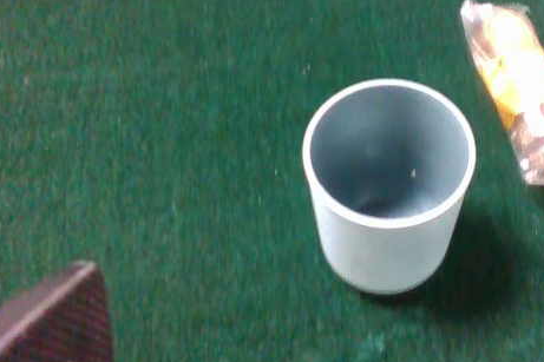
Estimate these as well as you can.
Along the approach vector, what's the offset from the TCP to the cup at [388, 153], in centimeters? The cup at [388, 153]: 22.8 centimeters.
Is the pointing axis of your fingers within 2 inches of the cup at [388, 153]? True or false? False.
